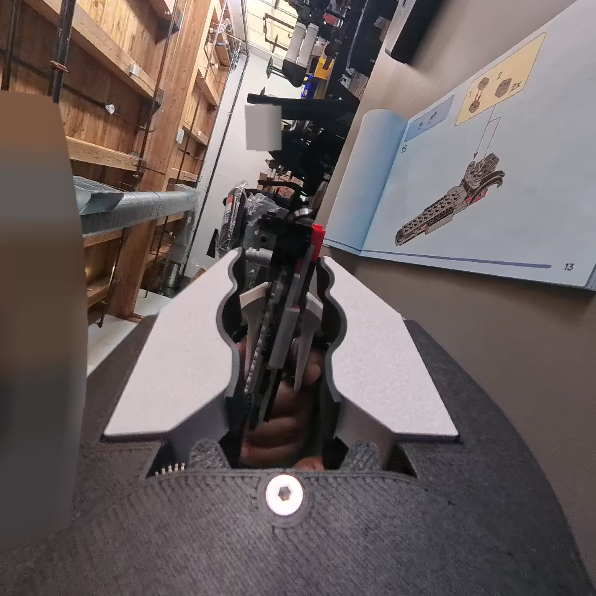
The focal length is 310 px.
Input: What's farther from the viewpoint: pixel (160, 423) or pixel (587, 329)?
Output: Pixel (587, 329).
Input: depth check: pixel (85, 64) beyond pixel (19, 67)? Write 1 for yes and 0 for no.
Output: 1
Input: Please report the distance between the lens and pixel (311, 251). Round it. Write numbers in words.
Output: Six inches.
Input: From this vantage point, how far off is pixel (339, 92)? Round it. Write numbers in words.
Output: Fifty-nine inches.
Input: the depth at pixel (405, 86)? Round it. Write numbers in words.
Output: Twelve inches.
